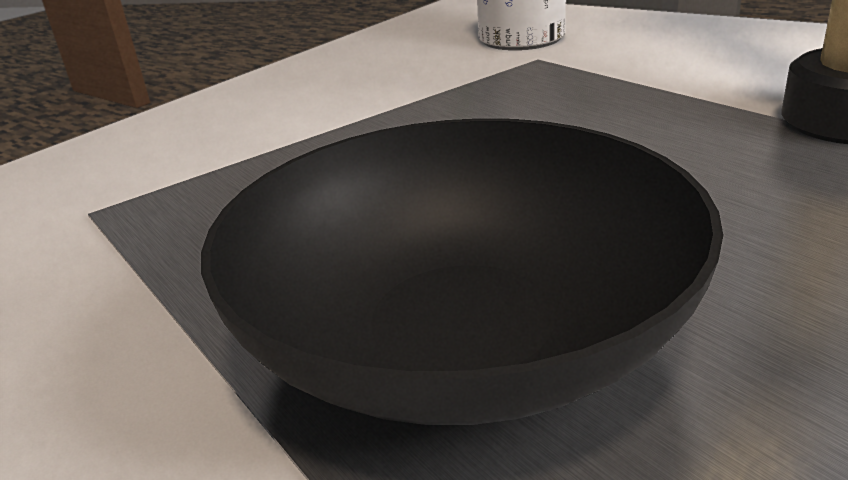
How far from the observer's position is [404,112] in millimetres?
481

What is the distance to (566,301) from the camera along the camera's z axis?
0.898 feet

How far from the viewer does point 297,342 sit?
0.251 m

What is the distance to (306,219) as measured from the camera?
0.989 ft

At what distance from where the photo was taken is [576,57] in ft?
1.835

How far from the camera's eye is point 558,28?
1.929 ft

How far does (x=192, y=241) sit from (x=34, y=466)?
0.459 ft

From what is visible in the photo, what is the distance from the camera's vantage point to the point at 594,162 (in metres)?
0.301

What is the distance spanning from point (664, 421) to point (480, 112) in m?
0.286

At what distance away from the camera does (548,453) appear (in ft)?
0.708

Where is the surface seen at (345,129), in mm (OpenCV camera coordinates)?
(-51, -72, 463)

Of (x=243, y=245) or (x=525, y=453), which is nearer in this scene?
(x=525, y=453)

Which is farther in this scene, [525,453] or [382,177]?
[382,177]

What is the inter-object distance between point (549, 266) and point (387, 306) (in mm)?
69

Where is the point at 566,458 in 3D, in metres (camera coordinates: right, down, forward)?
(0.043, 0.066, 0.214)

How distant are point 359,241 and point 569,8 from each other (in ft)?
1.578
